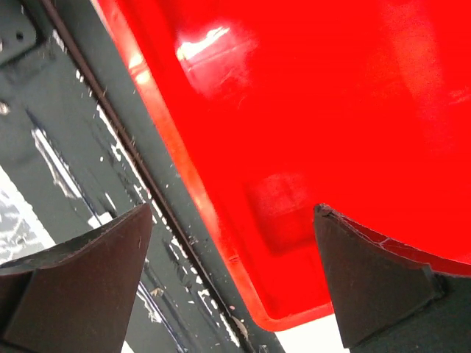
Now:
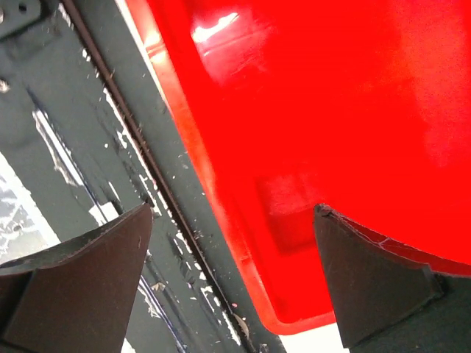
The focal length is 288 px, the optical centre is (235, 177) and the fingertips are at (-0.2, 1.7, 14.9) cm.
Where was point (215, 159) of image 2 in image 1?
[200, 166]
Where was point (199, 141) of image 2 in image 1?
[183, 151]
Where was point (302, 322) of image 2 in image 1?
[292, 317]
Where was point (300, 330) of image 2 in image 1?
[292, 325]
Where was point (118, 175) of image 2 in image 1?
[114, 186]
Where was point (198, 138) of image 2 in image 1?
[182, 148]
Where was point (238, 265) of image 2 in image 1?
[228, 266]
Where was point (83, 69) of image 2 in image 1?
[77, 89]
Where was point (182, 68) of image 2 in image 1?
[164, 84]
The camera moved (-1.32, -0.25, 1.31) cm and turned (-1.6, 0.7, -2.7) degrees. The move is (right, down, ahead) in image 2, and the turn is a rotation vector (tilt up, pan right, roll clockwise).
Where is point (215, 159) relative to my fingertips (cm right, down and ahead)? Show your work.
Match in image 1: (200, 166)
Lens distortion: small
With the camera's turn undone = (200, 166) rotated by (1.6, -0.7, 2.7) degrees = (197, 156)
Parallax in x = 197 - 215 = -18 px
Pixels from centre = 197 - 235 = -38 px
Depth = (focal length * move right - pixels from centre * move ahead) / parallax = (288 * (-1.32) - (-38) * 1.31) / (-18) = (-380.16 - (-49.78)) / (-18) = -330.38 / (-18) = 18.4 cm
Right of the camera = (x - centre x) * depth / focal length = (215 - 235) * 18.4 / 288 = -1.3 cm
Down from the camera = (y - centre y) * depth / focal length = (159 - 177) * 18.4 / 288 = -1.1 cm
From the fingertips = (right, down, depth) - fingertips = (-1.3, -1.1, 18.4) - (-0.2, 1.7, 14.9) = (-1.1, -2.8, 3.5) cm
Between the fingers? no
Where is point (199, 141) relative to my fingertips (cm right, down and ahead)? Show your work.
Match in image 1: (183, 151)
Lens distortion: small
With the camera's turn undone = (183, 151) rotated by (1.6, -0.7, 2.7) degrees = (181, 140)
Parallax in x = 181 - 199 = -18 px
Pixels from centre = 181 - 235 = -54 px
Depth = (focal length * move right - pixels from centre * move ahead) / parallax = (288 * (-1.32) - (-54) * 1.31) / (-18) = (-380.16 - (-70.74)) / (-18) = -309.42 / (-18) = 17.2 cm
Right of the camera = (x - centre x) * depth / focal length = (199 - 235) * 17.2 / 288 = -2.1 cm
Down from the camera = (y - centre y) * depth / focal length = (141 - 177) * 17.2 / 288 = -2.1 cm
From the fingertips = (right, down, depth) - fingertips = (-2.1, -2.1, 17.2) - (-0.2, 1.7, 14.9) = (-1.9, -3.8, 2.3) cm
Between the fingers? no
